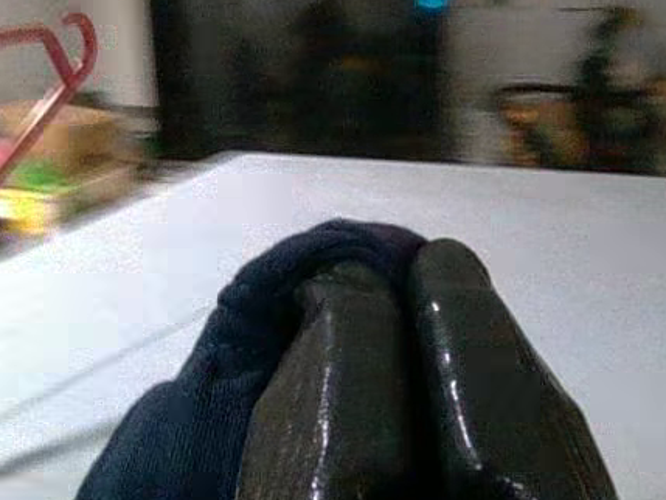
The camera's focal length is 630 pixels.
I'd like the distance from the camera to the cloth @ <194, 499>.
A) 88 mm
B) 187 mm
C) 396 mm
A)
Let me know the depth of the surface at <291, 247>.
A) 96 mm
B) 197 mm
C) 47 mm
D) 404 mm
A)
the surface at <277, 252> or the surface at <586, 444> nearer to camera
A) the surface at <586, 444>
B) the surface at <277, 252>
A)
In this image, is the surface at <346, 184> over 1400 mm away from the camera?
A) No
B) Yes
A)
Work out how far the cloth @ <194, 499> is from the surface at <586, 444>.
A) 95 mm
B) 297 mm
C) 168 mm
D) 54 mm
D)
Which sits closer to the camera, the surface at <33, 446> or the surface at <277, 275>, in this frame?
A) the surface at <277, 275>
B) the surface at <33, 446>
A)
